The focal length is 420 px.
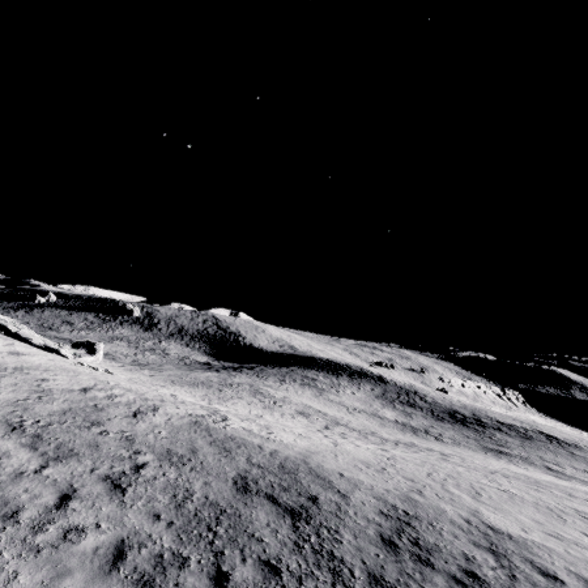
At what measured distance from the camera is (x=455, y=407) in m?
69.2

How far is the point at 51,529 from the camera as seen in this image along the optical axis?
8.00 metres

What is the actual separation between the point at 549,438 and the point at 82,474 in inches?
2493

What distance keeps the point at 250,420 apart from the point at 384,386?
6106cm

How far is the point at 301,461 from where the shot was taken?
537 inches

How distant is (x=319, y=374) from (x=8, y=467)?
70482 mm

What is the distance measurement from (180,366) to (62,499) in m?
64.1

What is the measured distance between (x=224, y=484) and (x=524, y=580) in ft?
24.7

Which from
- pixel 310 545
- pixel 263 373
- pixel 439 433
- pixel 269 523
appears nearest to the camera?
pixel 310 545

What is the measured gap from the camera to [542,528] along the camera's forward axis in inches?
468

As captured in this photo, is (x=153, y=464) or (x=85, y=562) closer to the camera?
(x=85, y=562)

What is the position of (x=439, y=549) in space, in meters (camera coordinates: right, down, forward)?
(3.51, 6.19, 9.40)

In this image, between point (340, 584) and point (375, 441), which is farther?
point (375, 441)

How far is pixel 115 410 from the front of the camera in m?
15.2

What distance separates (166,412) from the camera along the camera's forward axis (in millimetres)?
16388

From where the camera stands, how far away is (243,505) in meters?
10.1

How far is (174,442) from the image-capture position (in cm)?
1340

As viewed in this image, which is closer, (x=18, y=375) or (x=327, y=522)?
(x=327, y=522)

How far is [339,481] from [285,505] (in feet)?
8.69

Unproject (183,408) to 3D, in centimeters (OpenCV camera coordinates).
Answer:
(-473, 519, 1864)

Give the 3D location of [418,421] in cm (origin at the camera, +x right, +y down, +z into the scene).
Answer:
(1773, 1836, 5643)

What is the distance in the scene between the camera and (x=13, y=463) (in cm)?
1010

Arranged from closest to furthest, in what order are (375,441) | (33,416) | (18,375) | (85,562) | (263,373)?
(85,562)
(33,416)
(18,375)
(375,441)
(263,373)
